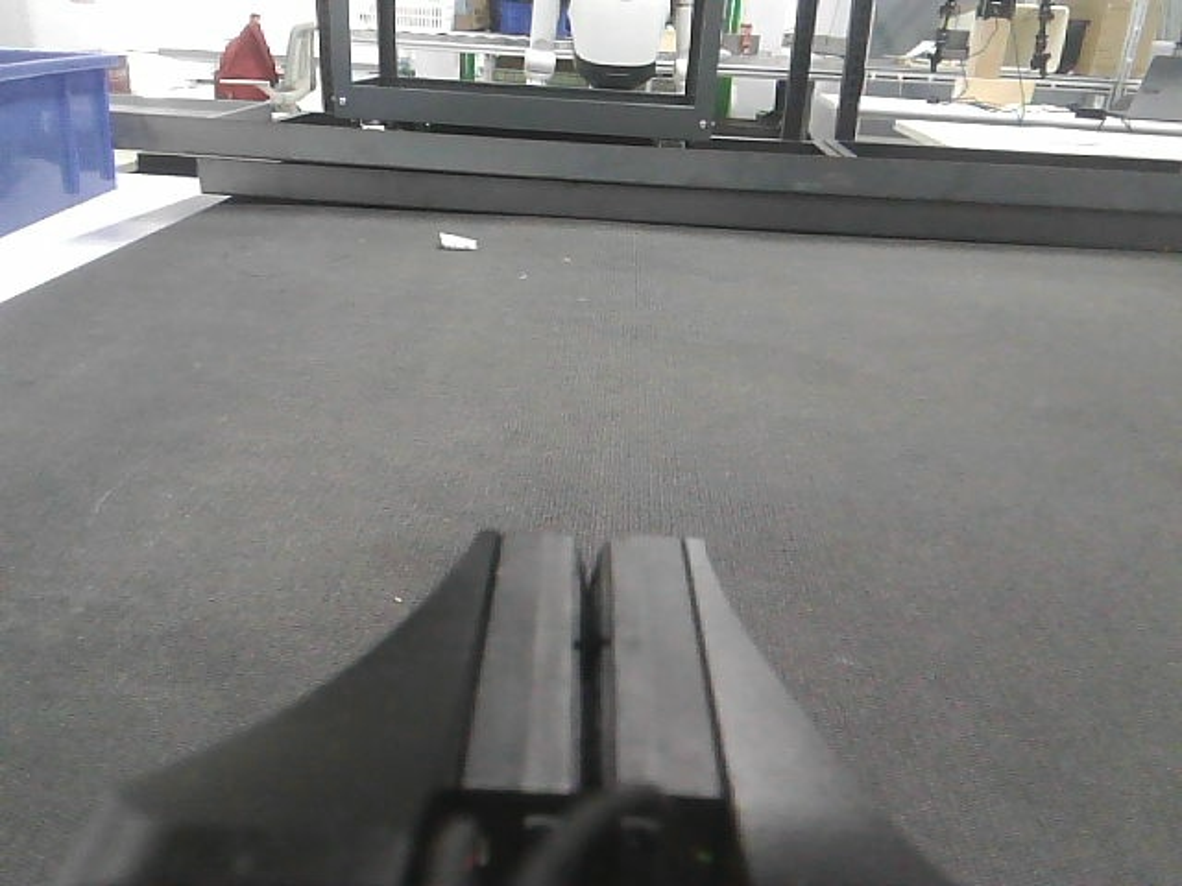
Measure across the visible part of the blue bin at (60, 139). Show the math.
True span ≈ 14.8 cm
Edge pixels: (60, 52), (60, 209)
Apparent span = 209 − 52 = 157 px
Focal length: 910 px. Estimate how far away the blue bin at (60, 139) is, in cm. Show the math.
Distance = focal length × true span ÷ apparent span = 910 × 14.8 ÷ 157 = 85.8 cm
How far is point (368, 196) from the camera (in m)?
0.969
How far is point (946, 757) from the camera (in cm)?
28.4
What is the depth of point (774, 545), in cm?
39.4
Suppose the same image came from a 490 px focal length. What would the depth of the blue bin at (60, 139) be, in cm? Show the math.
Distance = focal length × true span ÷ apparent span = 490 × 14.8 ÷ 157 = 46.2 cm
